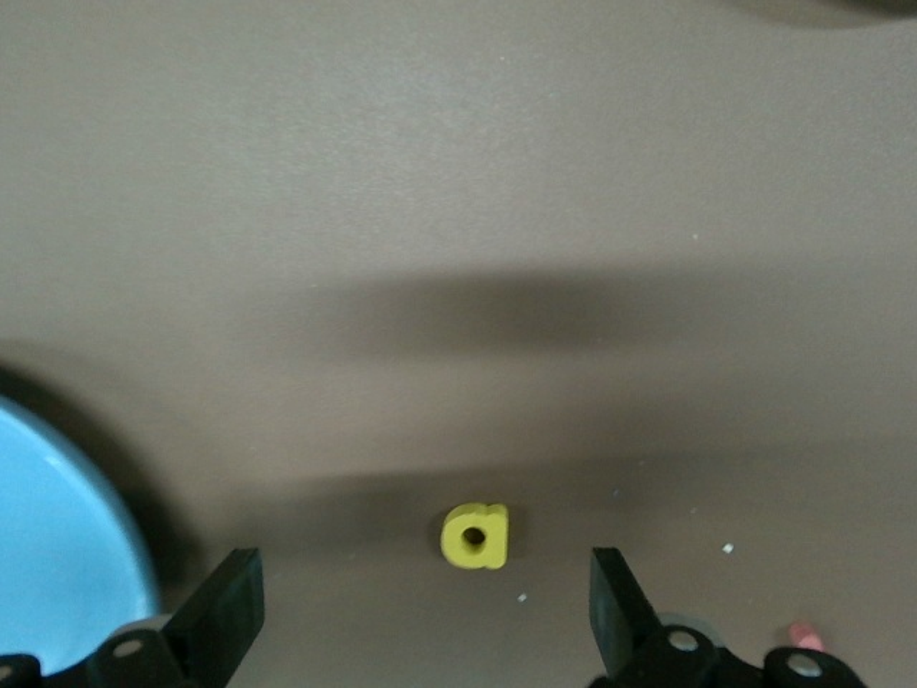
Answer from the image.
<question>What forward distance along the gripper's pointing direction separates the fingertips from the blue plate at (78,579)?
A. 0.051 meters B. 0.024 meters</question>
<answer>A. 0.051 meters</answer>
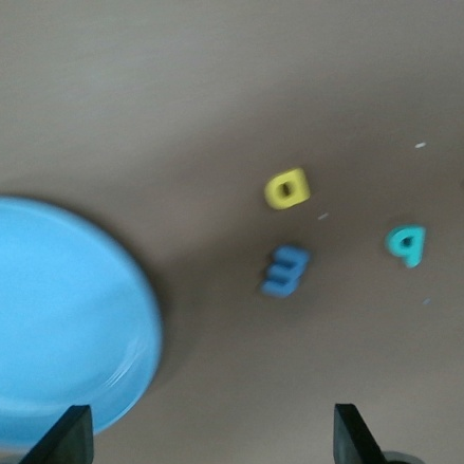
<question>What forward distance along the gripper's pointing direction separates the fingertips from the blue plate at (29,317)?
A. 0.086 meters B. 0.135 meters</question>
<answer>B. 0.135 meters</answer>
